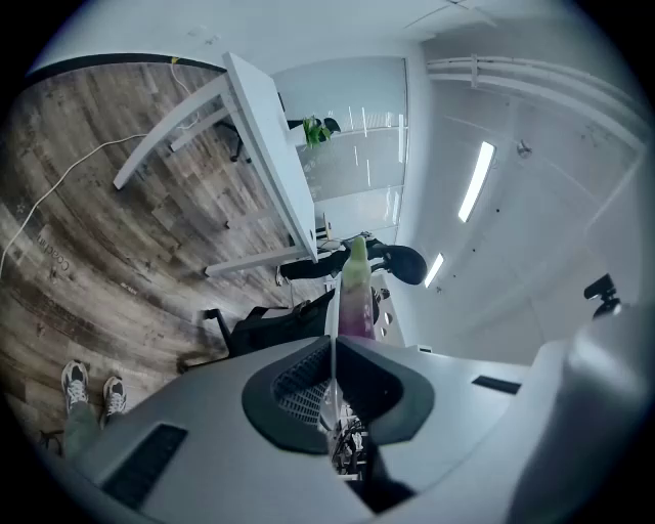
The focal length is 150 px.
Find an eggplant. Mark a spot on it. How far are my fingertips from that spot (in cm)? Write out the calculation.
Where the fingertips would meet: pixel (339, 331), depth ≈ 11.0 cm
Eggplant: pixel (355, 292), depth ≈ 13.0 cm
Forward = object depth − fingertip depth = 13.0 − 11.0 = 2.0 cm
Right of the fingertips ≈ 1.5 cm
Down from the fingertips ≈ -2.6 cm
Distance = √(forward² + right² + down²) = √(2.0² + 1.5² + (-2.6)²) = 3.6 cm
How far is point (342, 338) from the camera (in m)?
0.10
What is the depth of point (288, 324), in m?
0.68
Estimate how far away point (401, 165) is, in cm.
241.4
